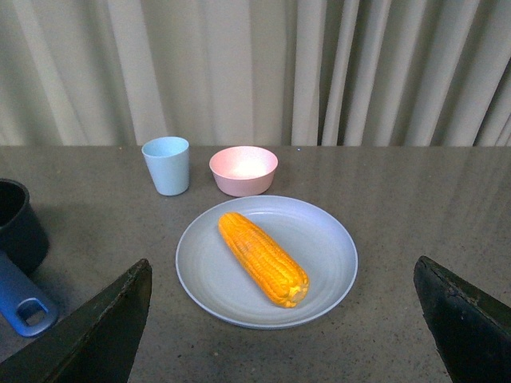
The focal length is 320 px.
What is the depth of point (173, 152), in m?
0.58
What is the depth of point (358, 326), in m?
0.34
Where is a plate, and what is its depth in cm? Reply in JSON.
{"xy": [331, 275], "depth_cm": 39.5}
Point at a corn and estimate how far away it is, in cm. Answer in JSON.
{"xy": [263, 257], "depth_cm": 36.5}
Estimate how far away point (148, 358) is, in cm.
31.5
